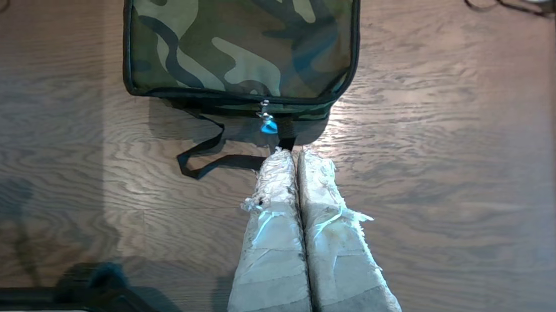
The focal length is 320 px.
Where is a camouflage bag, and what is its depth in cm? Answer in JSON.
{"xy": [251, 59], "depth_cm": 42.2}
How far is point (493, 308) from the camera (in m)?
0.566
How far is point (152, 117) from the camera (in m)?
0.609
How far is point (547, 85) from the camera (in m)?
0.567
